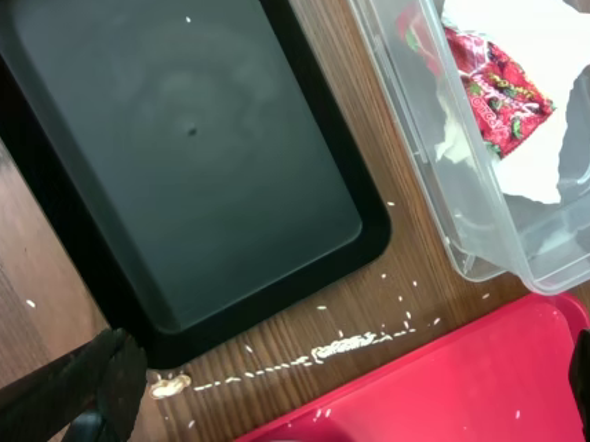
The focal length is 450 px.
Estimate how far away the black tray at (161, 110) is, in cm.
29.3
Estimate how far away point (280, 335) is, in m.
0.333
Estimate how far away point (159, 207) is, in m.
0.307
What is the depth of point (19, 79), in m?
0.283
